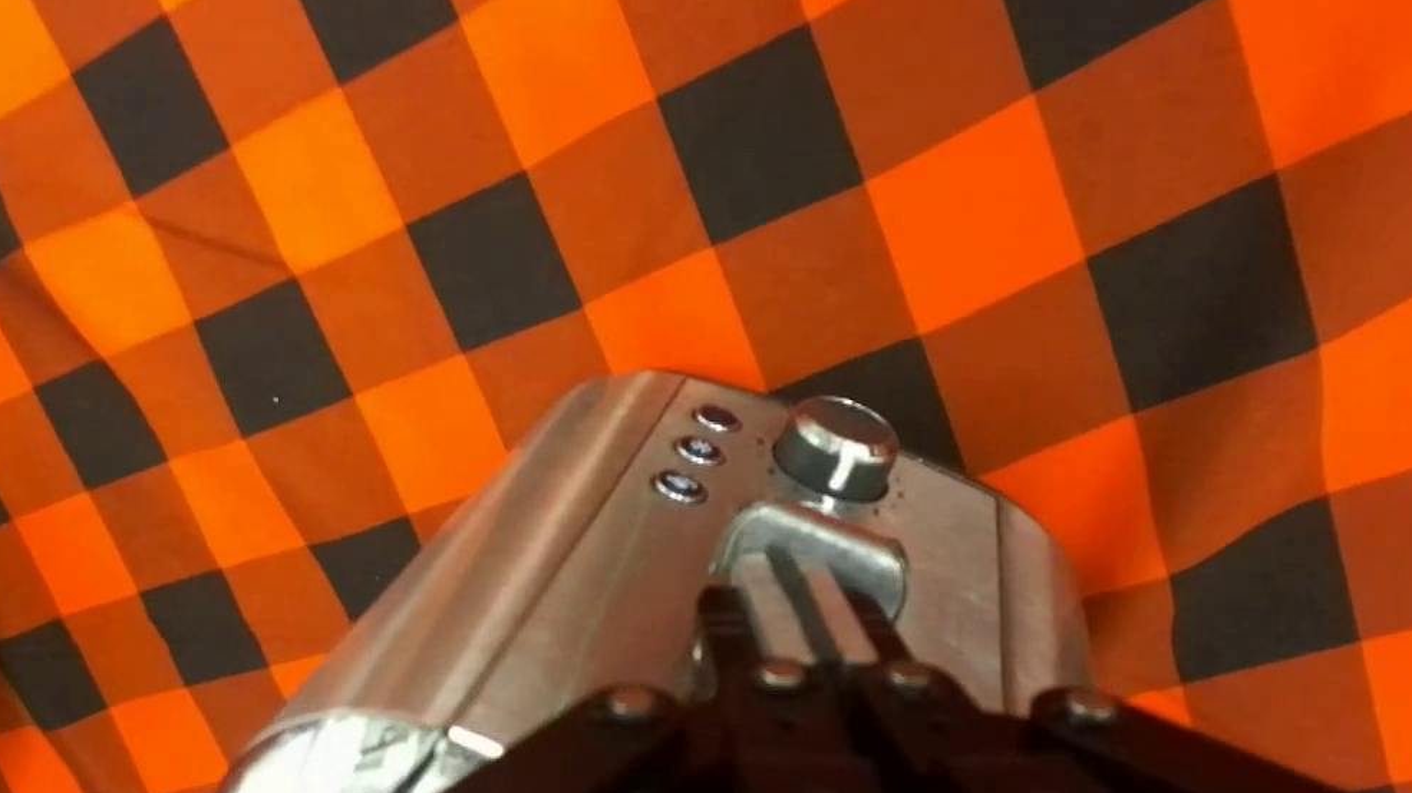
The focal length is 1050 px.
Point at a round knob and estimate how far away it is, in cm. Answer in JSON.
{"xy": [834, 449], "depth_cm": 22.1}
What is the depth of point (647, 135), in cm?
28.1
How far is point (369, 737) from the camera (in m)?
0.15
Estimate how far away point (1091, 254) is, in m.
0.26
